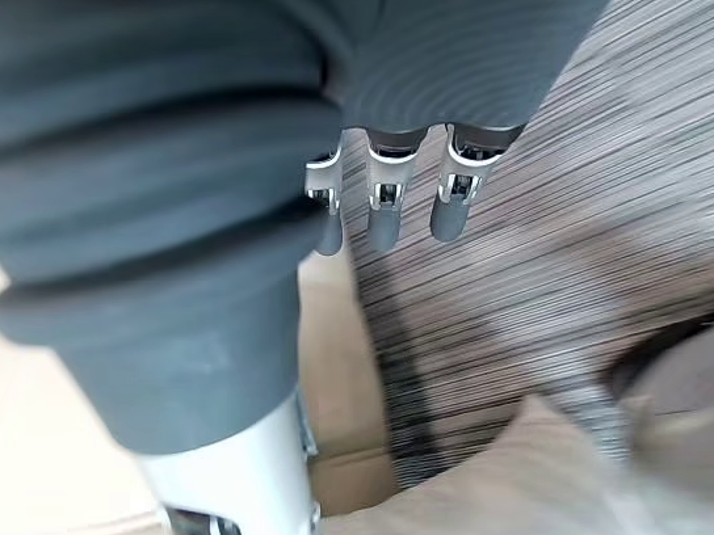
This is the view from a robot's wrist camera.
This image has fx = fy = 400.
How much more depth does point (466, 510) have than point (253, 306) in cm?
21.6 cm
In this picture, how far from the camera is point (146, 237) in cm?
5.1 cm
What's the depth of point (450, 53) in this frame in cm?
7.5 cm
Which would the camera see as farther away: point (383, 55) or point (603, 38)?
point (603, 38)
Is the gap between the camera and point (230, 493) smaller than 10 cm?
yes
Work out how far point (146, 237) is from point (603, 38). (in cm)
53.5 cm
